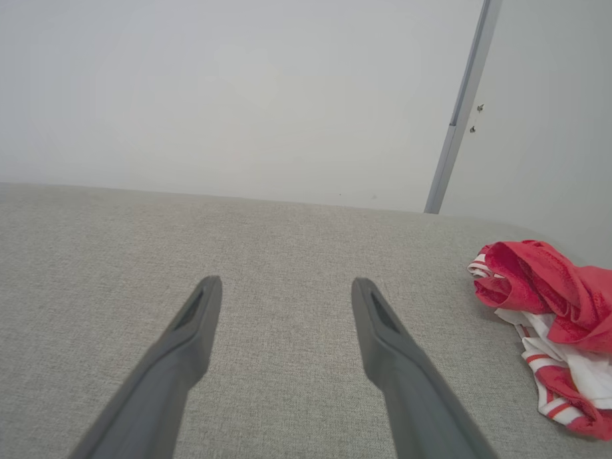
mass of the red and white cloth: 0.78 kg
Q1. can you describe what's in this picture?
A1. two dark gripper fingers reach over a grey textured surface, with a crumpled red and white cloth at the right and a pale wall with a metal strip behind.

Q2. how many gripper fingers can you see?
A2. there are two gripper fingers.

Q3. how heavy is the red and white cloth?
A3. the red and white cloth has a mass of 0.78 kg.

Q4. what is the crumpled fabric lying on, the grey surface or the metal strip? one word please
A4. surface

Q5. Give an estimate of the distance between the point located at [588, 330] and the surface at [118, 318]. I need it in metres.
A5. ~0.324m.

